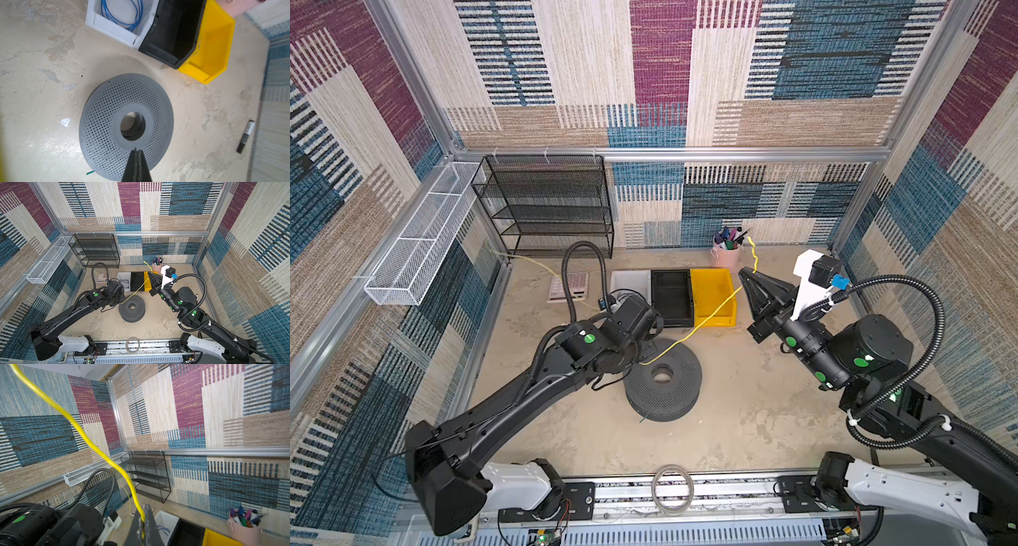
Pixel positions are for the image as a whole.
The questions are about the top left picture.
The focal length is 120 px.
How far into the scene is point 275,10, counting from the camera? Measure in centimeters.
50.8cm
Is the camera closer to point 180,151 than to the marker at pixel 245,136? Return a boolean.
True
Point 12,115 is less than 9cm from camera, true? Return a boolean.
False
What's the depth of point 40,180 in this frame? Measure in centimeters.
22.1cm
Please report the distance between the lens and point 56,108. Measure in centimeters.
23.2cm
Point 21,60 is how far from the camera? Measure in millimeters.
206mm
